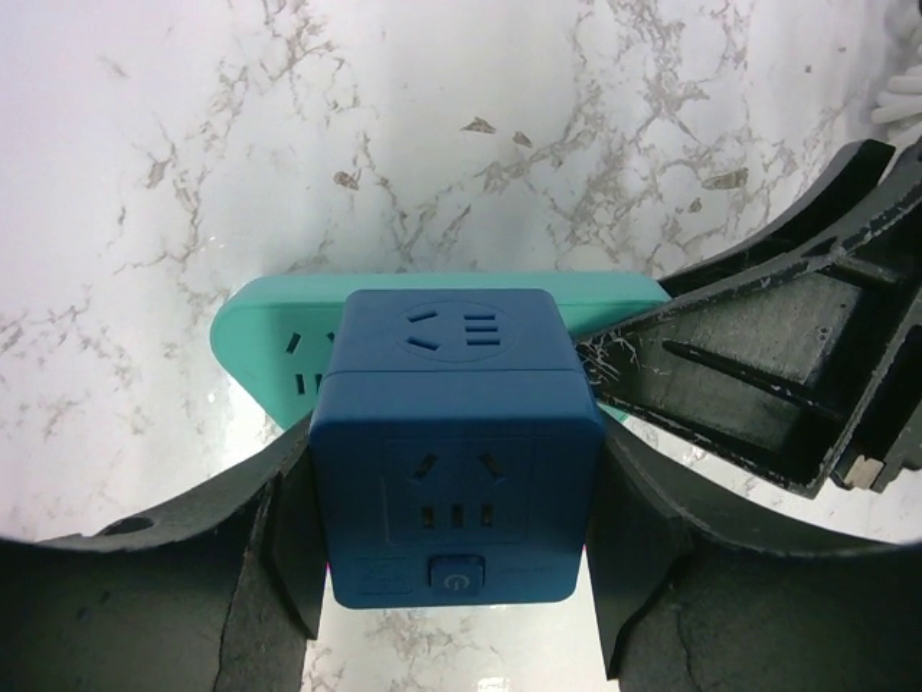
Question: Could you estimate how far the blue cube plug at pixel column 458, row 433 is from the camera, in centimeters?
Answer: 11.0

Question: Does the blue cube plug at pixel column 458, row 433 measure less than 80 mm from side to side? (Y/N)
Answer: Y

